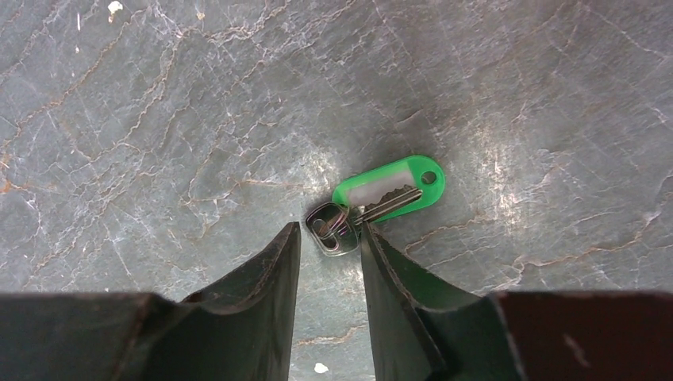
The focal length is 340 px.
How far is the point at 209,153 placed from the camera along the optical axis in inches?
6.47

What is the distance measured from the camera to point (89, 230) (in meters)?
0.196

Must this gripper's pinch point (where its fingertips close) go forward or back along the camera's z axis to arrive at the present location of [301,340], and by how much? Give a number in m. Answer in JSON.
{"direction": "forward", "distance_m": 0.026}

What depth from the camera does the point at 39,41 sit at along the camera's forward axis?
0.575 feet

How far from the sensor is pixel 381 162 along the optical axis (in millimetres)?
145

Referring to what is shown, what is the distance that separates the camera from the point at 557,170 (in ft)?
0.420

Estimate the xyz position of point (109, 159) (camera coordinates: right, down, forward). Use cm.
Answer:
(-12.0, -1.7, 18.1)

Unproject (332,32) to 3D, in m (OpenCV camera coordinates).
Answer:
(-0.001, -0.064, 0.138)

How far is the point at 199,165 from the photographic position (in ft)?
0.549

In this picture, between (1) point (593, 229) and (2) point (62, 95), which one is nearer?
(1) point (593, 229)

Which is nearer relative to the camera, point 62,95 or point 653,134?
point 653,134

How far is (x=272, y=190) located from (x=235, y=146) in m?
0.027

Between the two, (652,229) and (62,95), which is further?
(62,95)

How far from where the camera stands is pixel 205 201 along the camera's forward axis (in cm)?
17.1

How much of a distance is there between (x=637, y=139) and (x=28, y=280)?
0.331 m

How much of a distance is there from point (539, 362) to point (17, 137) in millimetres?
263

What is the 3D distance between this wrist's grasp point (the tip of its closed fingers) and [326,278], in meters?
0.028

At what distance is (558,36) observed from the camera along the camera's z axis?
119mm

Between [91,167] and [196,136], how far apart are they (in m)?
0.071

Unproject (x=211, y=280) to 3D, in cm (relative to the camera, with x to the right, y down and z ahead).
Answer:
(-6.6, 4.8, 18.2)

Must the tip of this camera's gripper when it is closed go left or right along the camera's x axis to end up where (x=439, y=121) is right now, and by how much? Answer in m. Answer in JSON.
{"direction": "right", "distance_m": 0.043}

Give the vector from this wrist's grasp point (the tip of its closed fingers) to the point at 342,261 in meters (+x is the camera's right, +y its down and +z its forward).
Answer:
(0.005, 0.015, 0.010)

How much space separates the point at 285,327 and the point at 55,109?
18.1 cm

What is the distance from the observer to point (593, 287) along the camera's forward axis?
0.134 metres

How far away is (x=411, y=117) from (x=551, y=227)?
2.75 inches
